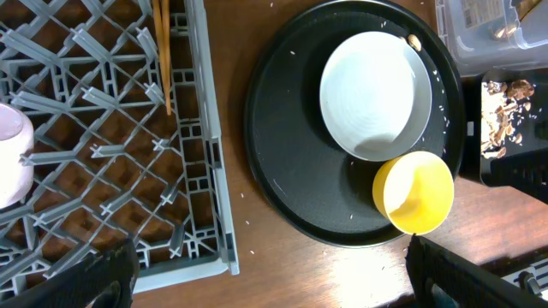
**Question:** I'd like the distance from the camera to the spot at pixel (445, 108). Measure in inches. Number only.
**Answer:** 17.9

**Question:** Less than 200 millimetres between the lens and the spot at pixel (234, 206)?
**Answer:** Nope

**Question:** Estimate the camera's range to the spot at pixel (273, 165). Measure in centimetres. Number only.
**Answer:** 38.6

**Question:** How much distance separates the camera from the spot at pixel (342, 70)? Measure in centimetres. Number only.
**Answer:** 40.3

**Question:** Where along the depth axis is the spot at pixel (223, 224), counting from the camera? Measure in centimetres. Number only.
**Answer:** 27.7

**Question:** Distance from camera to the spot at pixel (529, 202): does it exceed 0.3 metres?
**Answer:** Yep

